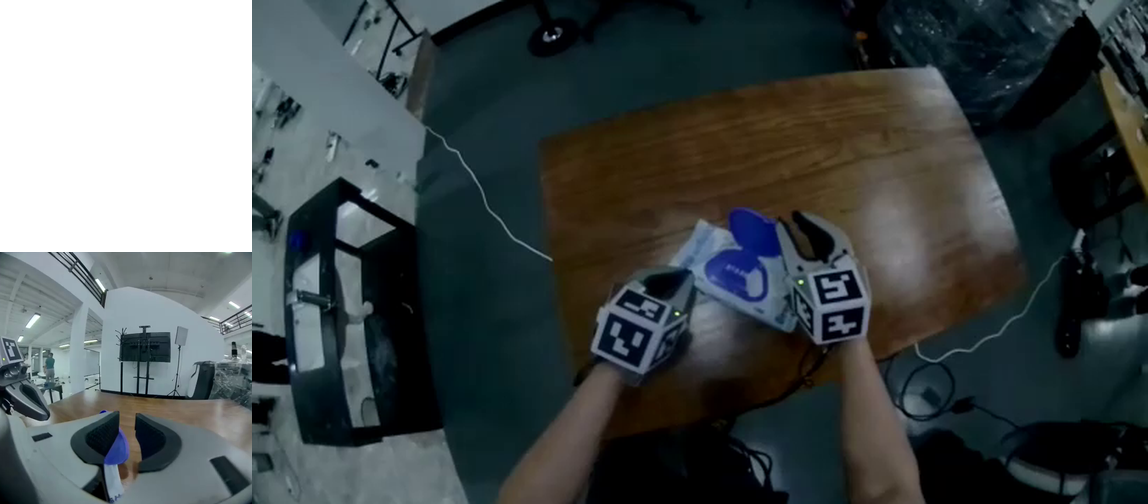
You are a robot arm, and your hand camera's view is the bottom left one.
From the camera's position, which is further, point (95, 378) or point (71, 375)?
point (95, 378)

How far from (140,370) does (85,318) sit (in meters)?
1.78

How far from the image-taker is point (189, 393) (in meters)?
1.50

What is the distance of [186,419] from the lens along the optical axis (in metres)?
0.22

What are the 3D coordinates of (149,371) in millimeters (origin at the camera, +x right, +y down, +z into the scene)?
(595, -157, 1943)

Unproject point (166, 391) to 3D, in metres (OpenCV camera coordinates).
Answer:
(1.044, 0.348, 1.905)

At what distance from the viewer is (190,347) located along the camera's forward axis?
1.55 m

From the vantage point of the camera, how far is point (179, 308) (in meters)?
1.43

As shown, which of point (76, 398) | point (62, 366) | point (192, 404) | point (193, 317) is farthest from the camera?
point (62, 366)

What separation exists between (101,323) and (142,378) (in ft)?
7.24

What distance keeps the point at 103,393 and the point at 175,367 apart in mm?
1880

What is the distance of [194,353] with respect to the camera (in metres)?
1.53

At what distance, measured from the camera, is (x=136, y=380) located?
205.3cm

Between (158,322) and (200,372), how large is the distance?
1535 millimetres

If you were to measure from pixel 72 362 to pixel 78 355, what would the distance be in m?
0.20

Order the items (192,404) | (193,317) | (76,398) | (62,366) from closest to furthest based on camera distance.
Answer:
(192,404) → (76,398) → (193,317) → (62,366)

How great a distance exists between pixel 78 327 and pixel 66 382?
4148mm

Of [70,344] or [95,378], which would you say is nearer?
[70,344]

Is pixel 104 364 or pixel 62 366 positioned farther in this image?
pixel 62 366

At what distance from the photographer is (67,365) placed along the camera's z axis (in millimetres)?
4593

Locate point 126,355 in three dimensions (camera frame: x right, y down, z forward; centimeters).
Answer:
(2.1, -52.4, 175.2)

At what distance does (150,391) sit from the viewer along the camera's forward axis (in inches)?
80.02

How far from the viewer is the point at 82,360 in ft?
5.17
